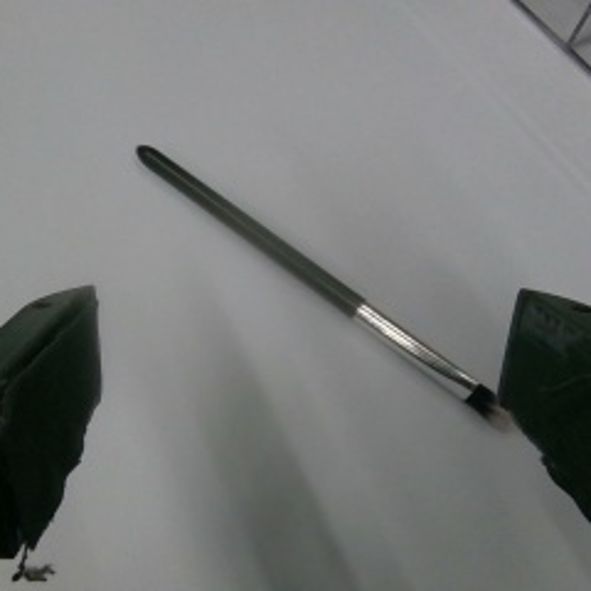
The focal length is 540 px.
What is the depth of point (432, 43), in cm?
22.1
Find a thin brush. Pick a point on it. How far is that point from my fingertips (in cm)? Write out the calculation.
Where the fingertips would meet: at (290, 326), depth ~ 11.2 cm
Thin brush: at (469, 387), depth ~ 15.7 cm
Ahead = object depth - fingertip depth = 15.7 - 11.2 = 4.5 cm
Right of the fingertips ~ 5.6 cm
Down from the fingertips ~ 2.1 cm
Total distance = sqrt(ahead**2 + right**2 + down**2) = sqrt(4.5**2 + 5.6**2 + 2.1**2) = 7.5 cm
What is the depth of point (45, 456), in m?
0.076
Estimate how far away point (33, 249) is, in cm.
18.8
